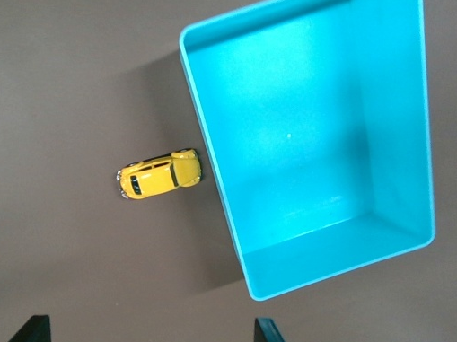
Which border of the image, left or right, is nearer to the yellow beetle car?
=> left
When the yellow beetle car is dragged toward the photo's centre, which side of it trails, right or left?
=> left
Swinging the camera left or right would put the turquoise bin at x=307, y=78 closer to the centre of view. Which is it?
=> right
